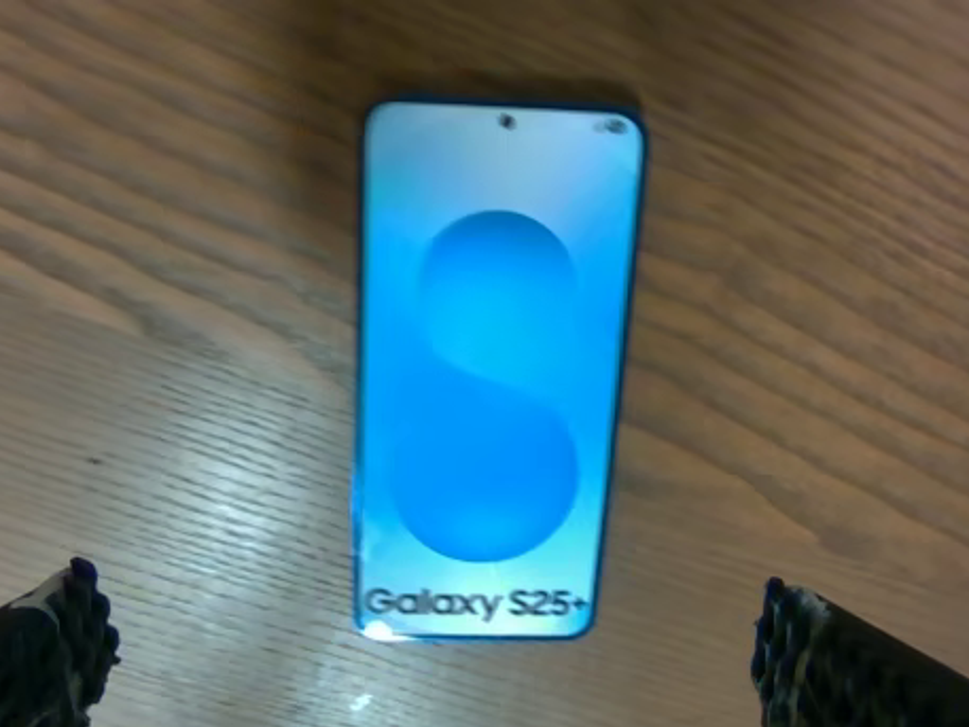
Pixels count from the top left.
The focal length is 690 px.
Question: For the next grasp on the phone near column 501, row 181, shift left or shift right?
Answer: right

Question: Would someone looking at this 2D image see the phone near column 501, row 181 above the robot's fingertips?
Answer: yes

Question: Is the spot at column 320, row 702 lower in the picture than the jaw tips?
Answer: yes

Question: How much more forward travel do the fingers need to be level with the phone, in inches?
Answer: approx. 4.4 inches

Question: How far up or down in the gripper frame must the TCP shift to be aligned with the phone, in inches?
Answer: up: 1.6 inches

